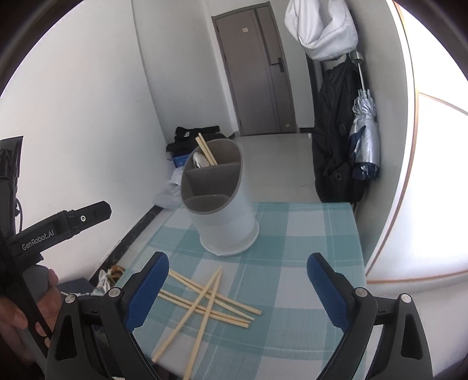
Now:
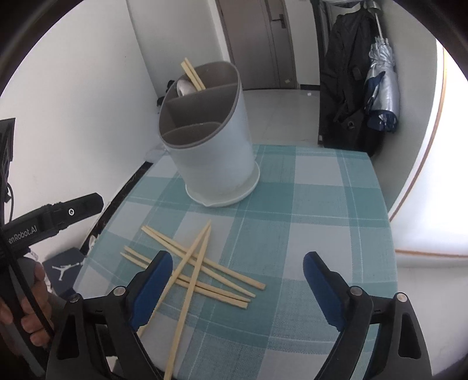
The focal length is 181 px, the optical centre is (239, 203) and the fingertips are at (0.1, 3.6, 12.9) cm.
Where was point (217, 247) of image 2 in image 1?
[226, 285]
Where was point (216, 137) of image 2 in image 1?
[226, 207]
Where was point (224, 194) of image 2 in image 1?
[231, 246]
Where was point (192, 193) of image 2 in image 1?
[206, 244]
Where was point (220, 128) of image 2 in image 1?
[229, 201]
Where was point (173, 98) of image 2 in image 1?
[191, 169]
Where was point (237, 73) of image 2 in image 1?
[240, 153]
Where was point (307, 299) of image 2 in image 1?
[293, 320]
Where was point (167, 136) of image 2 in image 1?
[188, 202]
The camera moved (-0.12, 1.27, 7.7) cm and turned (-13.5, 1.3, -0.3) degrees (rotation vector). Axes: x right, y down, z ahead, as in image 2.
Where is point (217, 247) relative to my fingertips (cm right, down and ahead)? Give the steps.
In image 1: (226, 285)
Lens distortion: small
Without the rotation = (226, 285) rotated by (13.5, -1.3, 0.3) degrees = (223, 238)
Parallax in y = 238 - 247 = -9 px, too small to triangulate
Estimated depth ≈ 20.7 cm
Right of the camera ≈ -2.5 cm
Down from the camera ≈ 5.2 cm
From the fingertips = (right, down, depth) - fingertips = (-2.5, 5.2, 20.7) - (0.1, 3.6, 12.9) = (-2.6, 1.6, 7.8) cm
If I closed now, would that point be between the fingertips? no
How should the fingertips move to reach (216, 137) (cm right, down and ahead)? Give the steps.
In image 1: (226, 207)
Lens distortion: too large to triangulate
Estimated depth ≈ 17.1 cm
Right of the camera ≈ -2.2 cm
Down from the camera ≈ -6.5 cm
From the fingertips = (right, down, depth) - fingertips = (-2.2, -6.5, 17.1) - (0.1, 3.6, 12.9) = (-2.3, -10.1, 4.2) cm
If I closed now, would that point be between the fingertips? no
